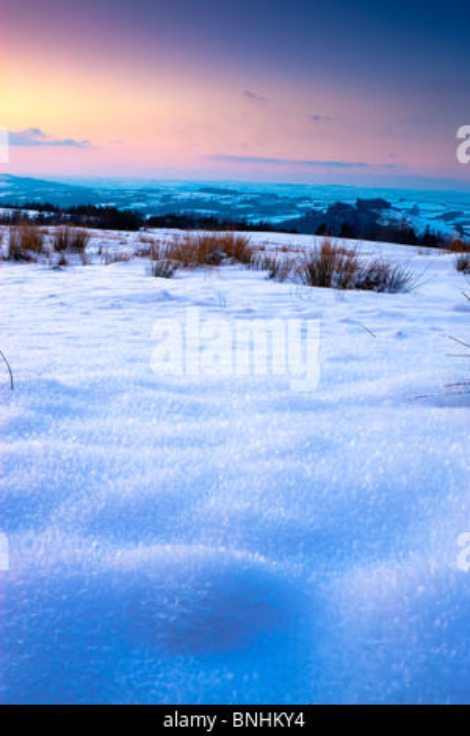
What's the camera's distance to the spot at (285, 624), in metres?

1.235

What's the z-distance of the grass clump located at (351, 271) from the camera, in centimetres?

485.6

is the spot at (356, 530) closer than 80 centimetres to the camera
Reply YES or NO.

NO.

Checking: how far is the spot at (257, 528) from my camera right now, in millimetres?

1402

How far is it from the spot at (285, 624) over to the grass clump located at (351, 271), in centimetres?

397.8

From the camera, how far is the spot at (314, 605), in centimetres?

125.6

